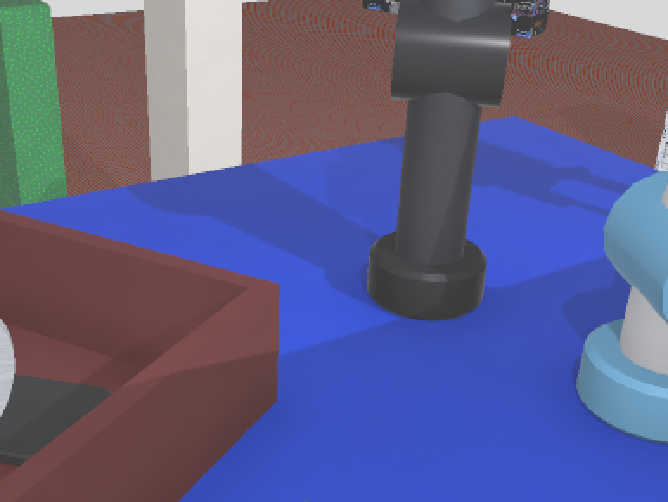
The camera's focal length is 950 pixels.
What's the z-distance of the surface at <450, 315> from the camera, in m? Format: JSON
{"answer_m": 0.635}
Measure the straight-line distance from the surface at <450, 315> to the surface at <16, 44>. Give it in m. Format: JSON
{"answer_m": 1.174}
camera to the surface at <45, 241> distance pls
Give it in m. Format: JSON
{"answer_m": 0.557}
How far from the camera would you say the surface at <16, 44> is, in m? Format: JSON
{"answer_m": 1.573}
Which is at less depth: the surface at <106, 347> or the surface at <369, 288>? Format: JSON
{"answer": "surface at <106, 347>"}
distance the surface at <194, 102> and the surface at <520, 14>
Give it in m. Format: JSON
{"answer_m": 1.101}
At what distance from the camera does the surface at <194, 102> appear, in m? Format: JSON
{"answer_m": 1.954}
